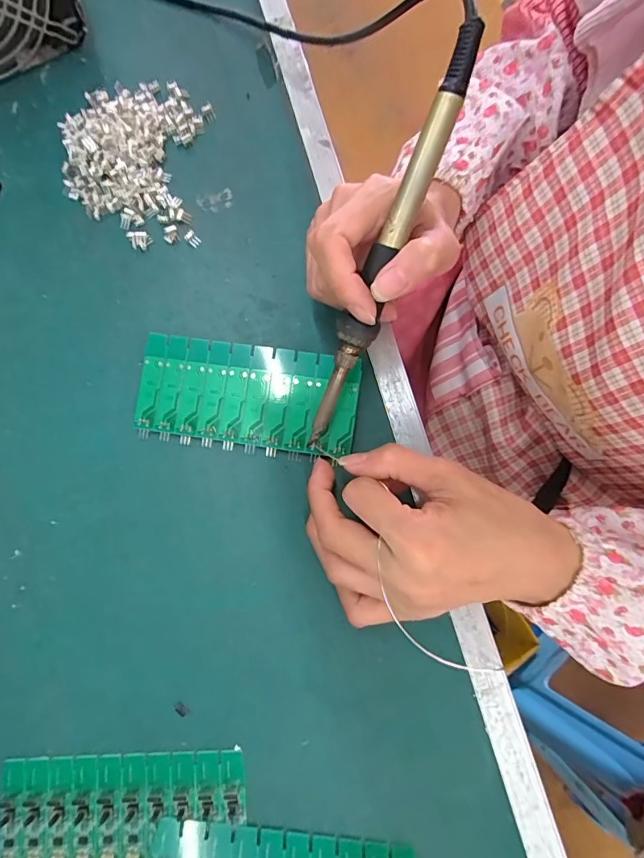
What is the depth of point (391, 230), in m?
0.211
